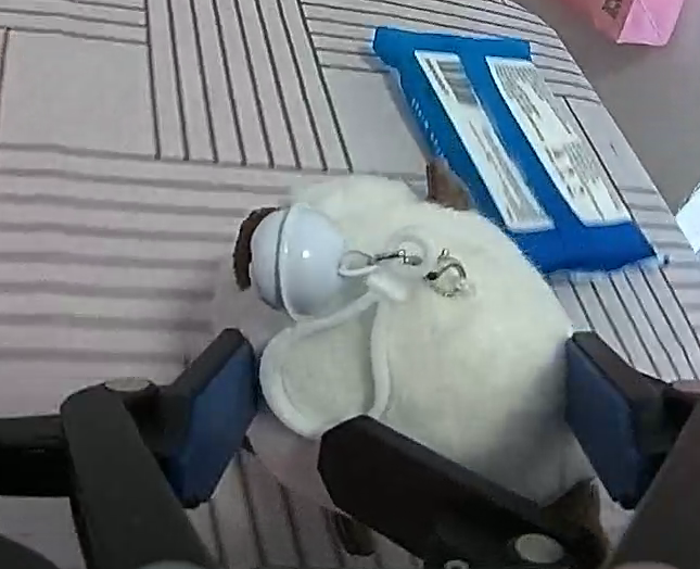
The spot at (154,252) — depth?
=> About 23.7 centimetres from the camera.
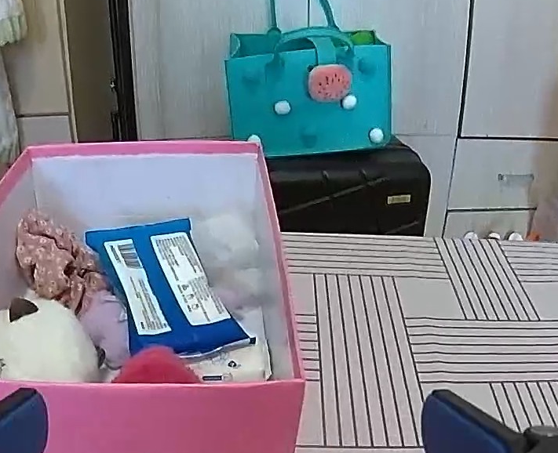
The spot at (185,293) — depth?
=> About 39.9 centimetres from the camera.
